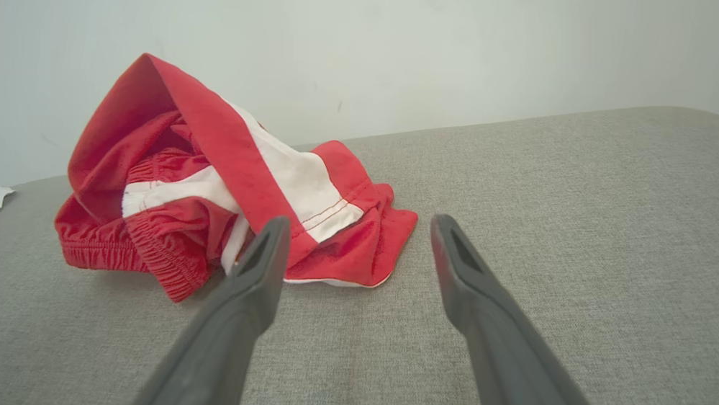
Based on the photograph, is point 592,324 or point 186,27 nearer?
point 592,324

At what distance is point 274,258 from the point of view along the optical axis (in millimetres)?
95

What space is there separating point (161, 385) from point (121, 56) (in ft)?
2.327

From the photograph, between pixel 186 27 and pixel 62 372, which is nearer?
pixel 62 372

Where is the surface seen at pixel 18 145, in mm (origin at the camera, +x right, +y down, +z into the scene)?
(-688, -116, 718)

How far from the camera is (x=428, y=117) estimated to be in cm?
59.1

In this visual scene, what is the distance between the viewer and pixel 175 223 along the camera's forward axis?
0.197 meters

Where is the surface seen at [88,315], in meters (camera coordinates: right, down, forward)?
(-0.189, 0.079, 0.246)

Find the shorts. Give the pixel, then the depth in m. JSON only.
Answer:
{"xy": [222, 183], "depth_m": 0.203}

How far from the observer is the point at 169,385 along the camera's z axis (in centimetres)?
6.1

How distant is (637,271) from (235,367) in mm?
222

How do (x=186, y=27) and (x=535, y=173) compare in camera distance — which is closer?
(x=535, y=173)

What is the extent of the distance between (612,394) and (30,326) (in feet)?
1.178

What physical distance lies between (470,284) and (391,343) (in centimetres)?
11.7

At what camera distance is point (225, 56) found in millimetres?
585

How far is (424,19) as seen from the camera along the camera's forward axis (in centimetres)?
52.3

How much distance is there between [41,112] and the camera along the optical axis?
0.674m

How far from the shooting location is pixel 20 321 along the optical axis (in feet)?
0.829
